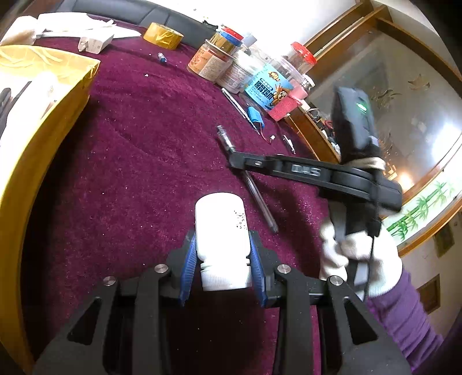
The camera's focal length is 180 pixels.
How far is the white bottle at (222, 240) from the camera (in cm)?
11.2
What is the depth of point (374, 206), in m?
0.106
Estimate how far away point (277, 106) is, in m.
0.464
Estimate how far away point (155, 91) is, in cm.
20.3
